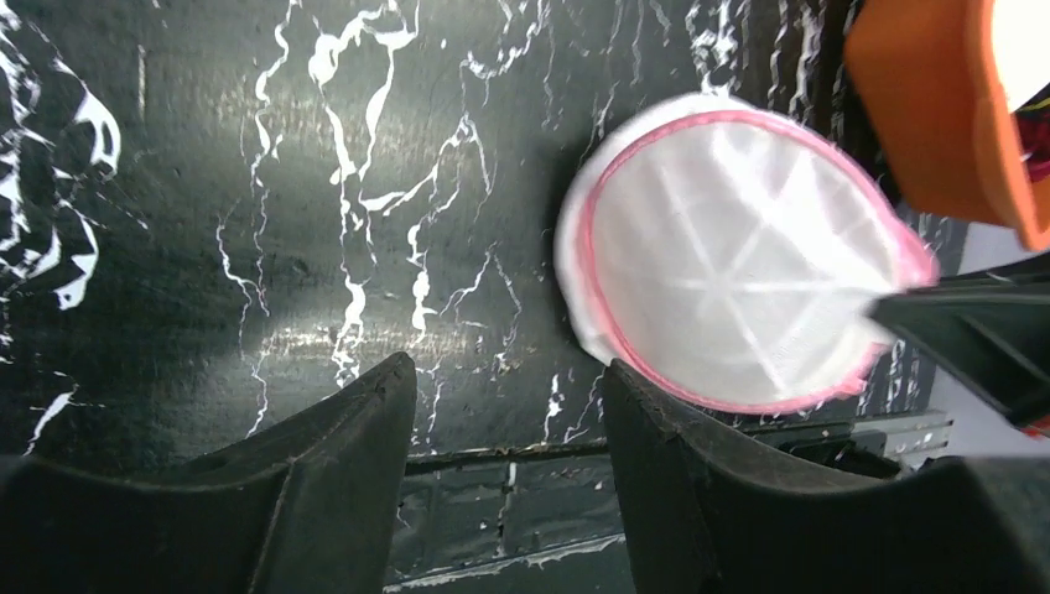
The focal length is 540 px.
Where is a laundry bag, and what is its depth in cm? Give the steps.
Position in the image: (734, 244)
Edges: (586, 164), (875, 360)
Span in pixels = √((875 - 586)² + (360 - 164)²) = 349 px
Physical span ≈ 18.2 cm
Depth = focal length · physical span / span in pixels = 540 · 18.2 / 349 = 28.2 cm
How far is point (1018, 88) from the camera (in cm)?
41.7
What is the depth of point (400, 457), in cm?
13.1
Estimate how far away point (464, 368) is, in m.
0.292
